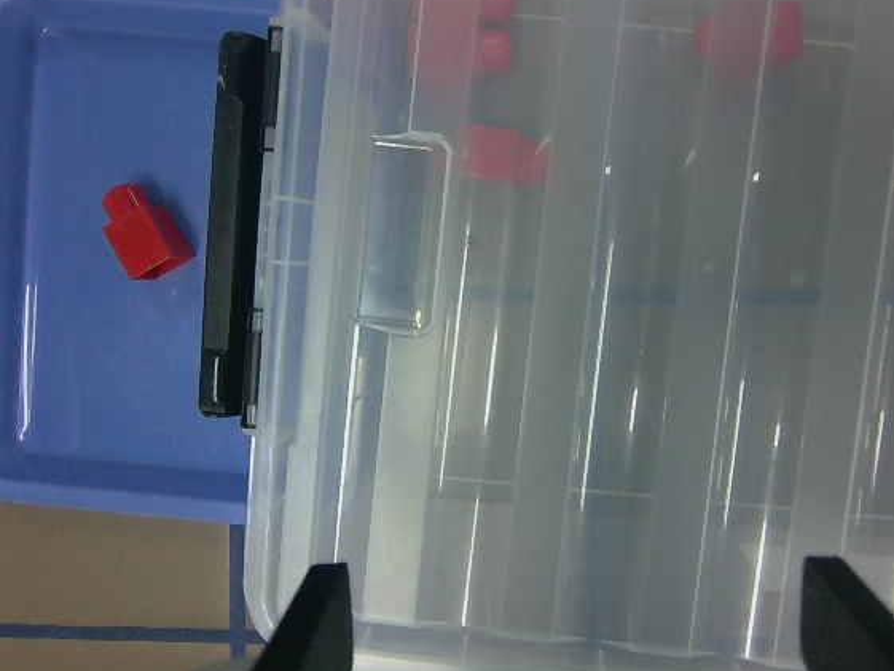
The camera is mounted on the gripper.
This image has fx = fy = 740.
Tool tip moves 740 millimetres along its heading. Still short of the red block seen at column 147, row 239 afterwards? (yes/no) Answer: No
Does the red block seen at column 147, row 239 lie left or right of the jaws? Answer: left
